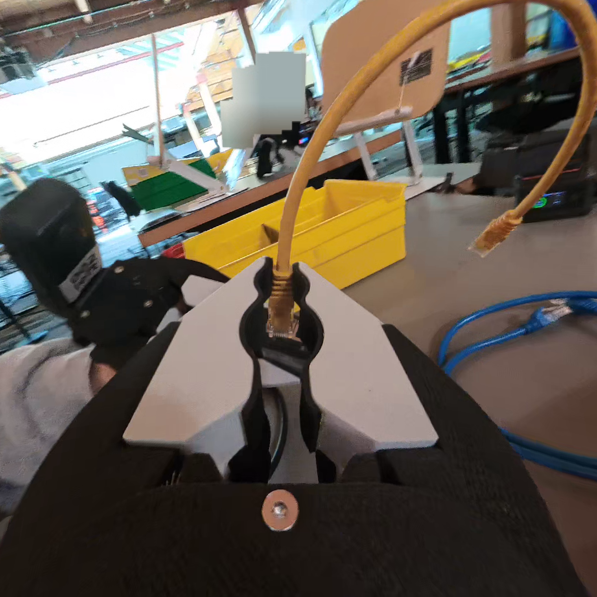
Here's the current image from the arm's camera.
When the spot at pixel (270, 177) and the spot at pixel (442, 453) are compared by camera distance, the farther is the spot at pixel (270, 177).
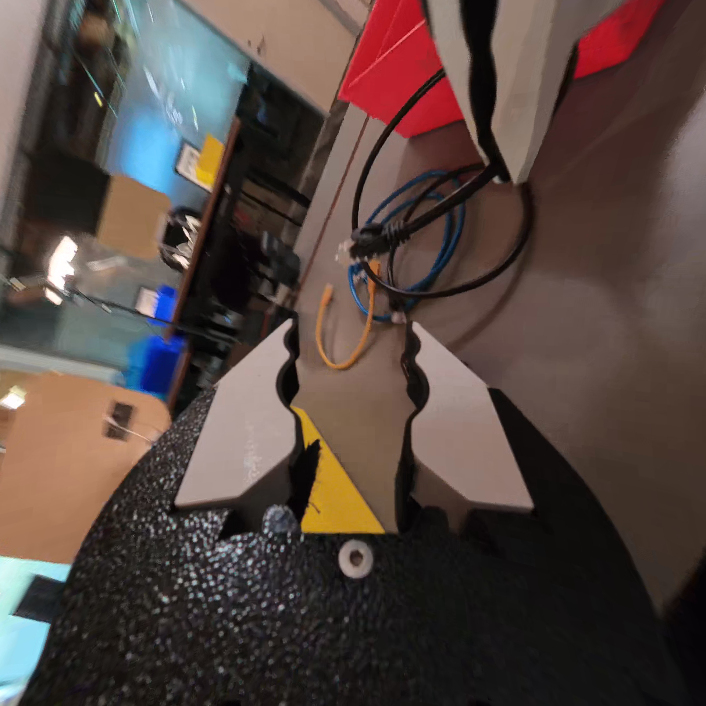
When the spot at pixel (294, 209) and the plug at pixel (368, 241) are compared by camera distance, the farther is the spot at pixel (294, 209).
